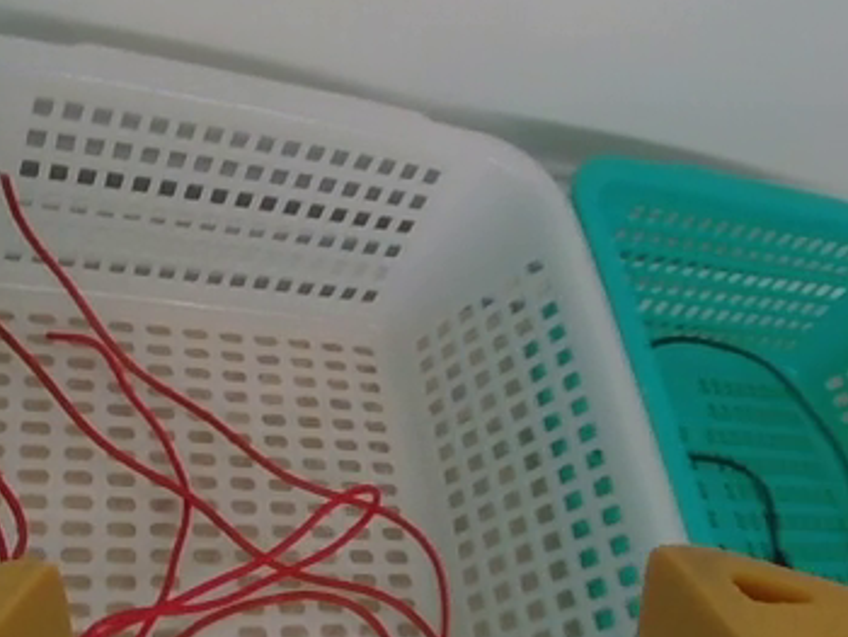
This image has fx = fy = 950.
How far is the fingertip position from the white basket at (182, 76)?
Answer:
roughly 27.6 centimeters
